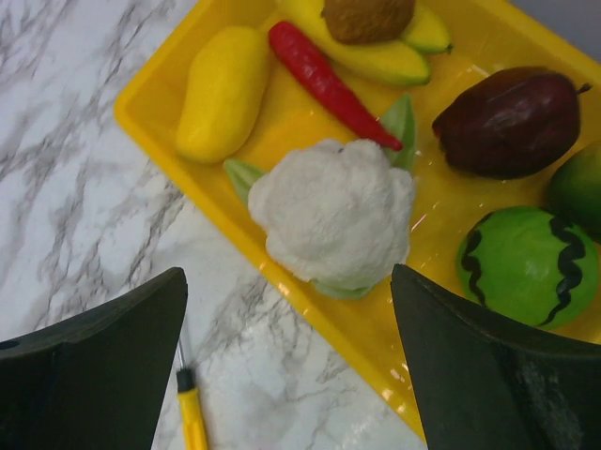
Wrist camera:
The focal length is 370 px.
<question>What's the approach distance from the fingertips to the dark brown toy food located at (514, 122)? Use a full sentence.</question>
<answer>The forward offset of the dark brown toy food located at (514, 122) from the gripper's fingertips along the approach axis is 0.11 metres.</answer>
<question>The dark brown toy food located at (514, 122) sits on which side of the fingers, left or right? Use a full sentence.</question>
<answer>The side of the gripper that the dark brown toy food located at (514, 122) is on is the right.</answer>
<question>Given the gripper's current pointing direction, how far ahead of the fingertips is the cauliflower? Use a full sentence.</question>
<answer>For the fingertips to be even with the cauliflower, the arm must advance 0.08 metres.</answer>
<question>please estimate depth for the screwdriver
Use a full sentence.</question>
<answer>The camera is separated from the screwdriver by 0.31 metres.</answer>
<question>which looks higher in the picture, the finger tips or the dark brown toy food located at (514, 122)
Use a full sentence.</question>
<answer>The dark brown toy food located at (514, 122) is higher in the picture.</answer>
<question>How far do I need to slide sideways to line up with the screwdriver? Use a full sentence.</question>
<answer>Relative to the jaws, the side-to-side position of the screwdriver is 0.09 metres to the left.</answer>
